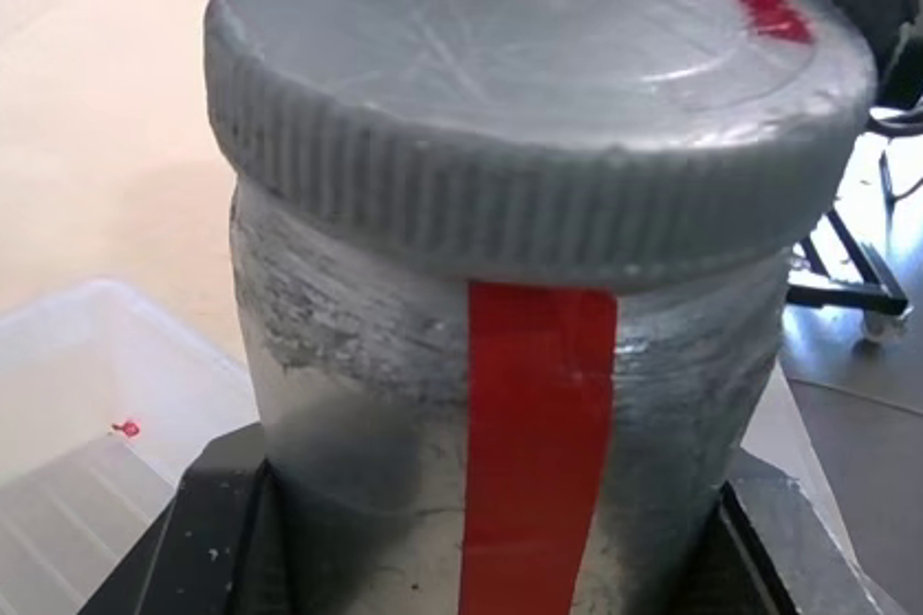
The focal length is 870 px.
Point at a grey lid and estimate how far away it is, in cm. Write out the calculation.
Location: (485, 95)
Edges: (210, 100), (869, 100)
Apparent size = 869 - 210 = 659 px
True size: about 4.5 cm
Distance = focal length * true size / apparent size = 870 * 4.5 / 659 = 5.9 cm
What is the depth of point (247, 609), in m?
0.067
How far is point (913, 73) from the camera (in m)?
0.069
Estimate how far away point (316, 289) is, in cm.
6.1
